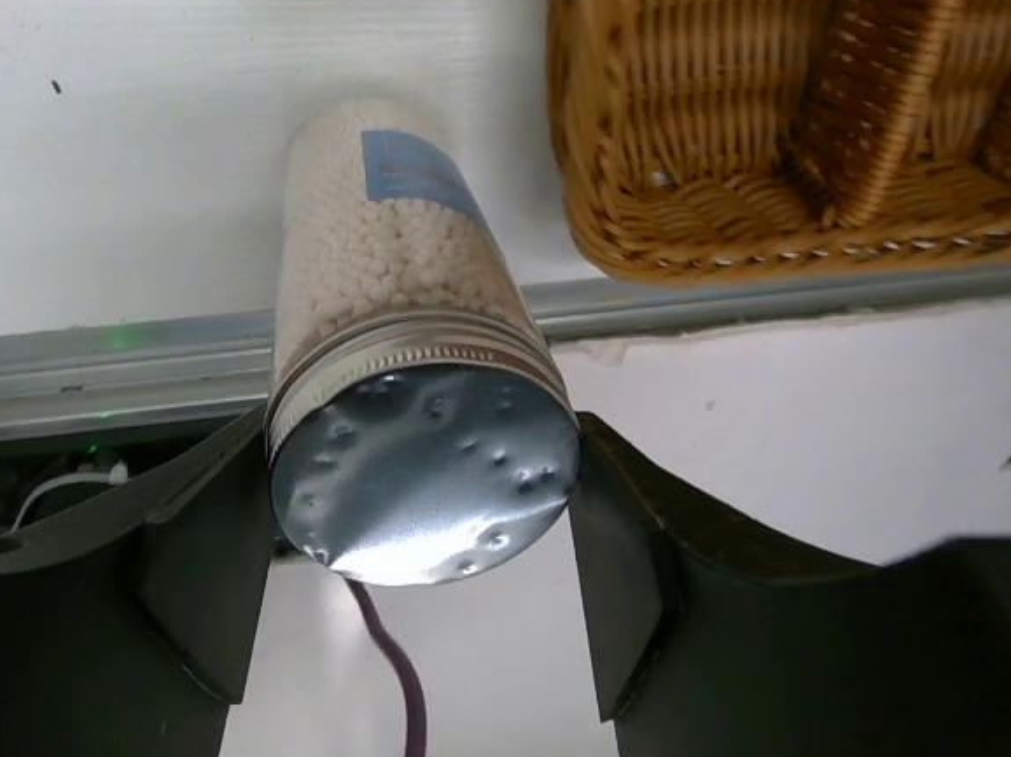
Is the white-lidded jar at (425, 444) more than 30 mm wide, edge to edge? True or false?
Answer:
True.
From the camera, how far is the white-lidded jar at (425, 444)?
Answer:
11.8 cm.
